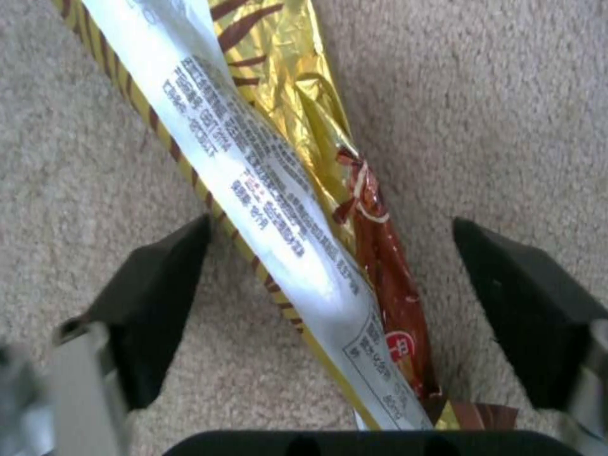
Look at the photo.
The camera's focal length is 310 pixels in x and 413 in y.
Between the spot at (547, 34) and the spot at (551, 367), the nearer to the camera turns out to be the spot at (551, 367).
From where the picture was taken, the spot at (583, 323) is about 7.3 centimetres away.
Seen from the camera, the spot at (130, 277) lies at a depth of 8.6 centimetres.
